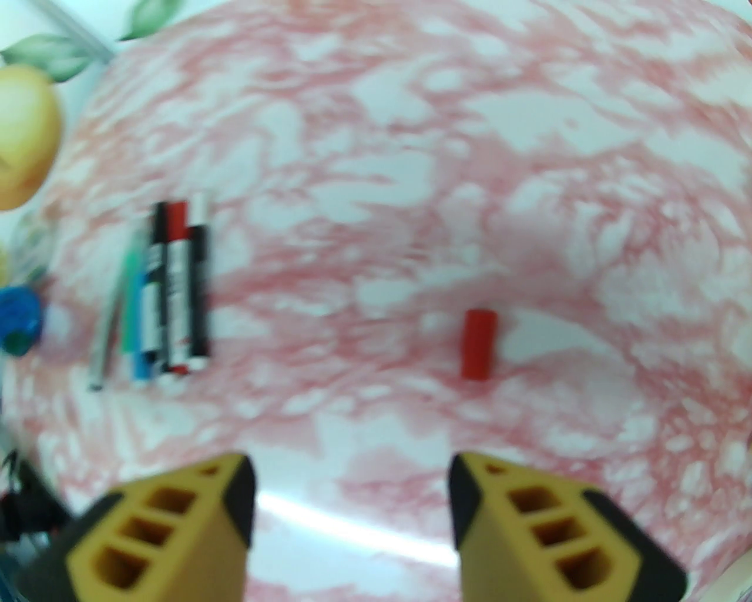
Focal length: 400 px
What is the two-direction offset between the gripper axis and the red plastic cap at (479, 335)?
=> Right: 7 centimeters, then down: 3 centimeters.
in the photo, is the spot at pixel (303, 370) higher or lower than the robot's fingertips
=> Higher.
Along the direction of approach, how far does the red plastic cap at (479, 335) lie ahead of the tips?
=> About 11 centimeters.
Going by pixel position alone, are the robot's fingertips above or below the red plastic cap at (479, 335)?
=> Below.
